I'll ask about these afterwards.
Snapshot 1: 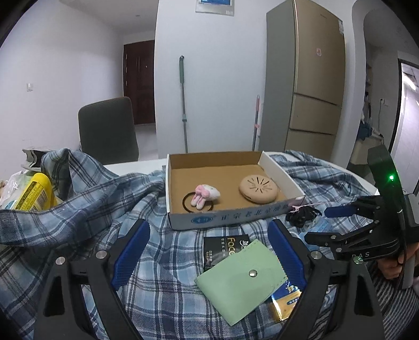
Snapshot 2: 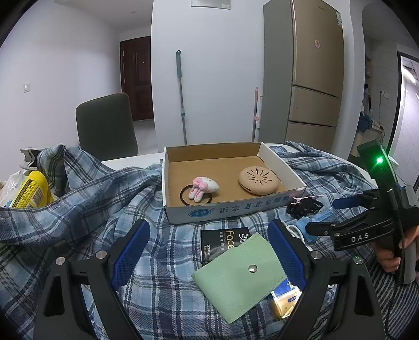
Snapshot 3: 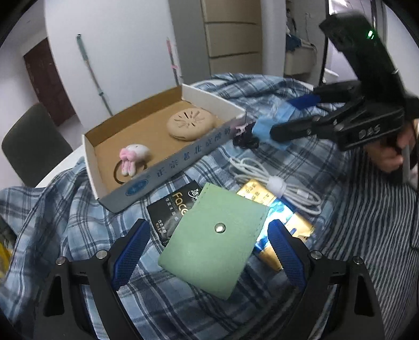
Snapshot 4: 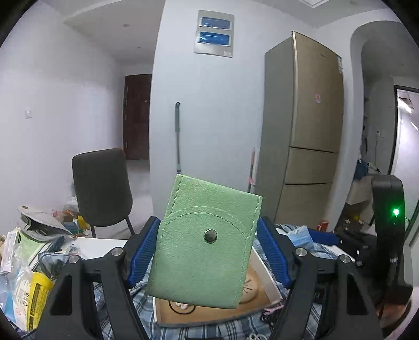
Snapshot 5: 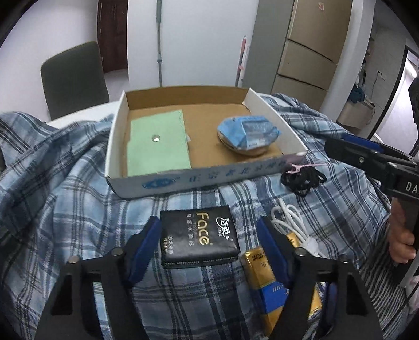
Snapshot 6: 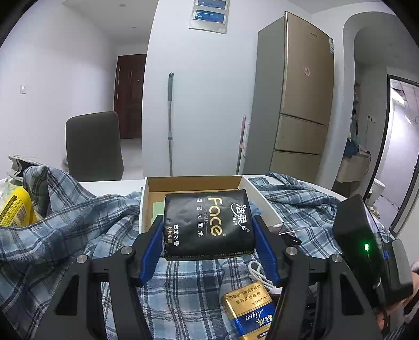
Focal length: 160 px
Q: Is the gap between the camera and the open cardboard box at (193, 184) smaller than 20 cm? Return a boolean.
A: False
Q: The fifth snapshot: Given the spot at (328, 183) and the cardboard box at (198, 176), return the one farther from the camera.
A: The spot at (328, 183) is farther.
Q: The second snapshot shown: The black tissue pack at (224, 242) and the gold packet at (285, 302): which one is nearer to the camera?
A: The gold packet, it seems.
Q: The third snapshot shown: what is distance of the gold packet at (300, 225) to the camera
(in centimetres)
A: Somewhere near 13.5 cm.
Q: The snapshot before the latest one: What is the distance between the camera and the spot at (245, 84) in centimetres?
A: Looks like 124.8 cm.
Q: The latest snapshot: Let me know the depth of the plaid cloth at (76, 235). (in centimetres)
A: I'd say 18.0 cm.
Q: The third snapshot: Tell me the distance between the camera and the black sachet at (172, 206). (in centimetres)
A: Close to 16.1 cm.
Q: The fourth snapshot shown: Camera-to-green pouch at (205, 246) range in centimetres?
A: 10.3 cm from the camera.
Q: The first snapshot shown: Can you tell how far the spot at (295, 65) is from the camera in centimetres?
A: Close to 79.5 cm.
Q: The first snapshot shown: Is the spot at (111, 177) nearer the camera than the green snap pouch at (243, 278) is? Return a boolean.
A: False
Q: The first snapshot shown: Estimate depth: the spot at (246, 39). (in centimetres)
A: It's about 105.9 cm away.
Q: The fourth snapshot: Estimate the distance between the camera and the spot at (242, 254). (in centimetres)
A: Maybe 10.2 cm.
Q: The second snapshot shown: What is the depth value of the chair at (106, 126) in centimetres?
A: Estimated at 81.6 cm.
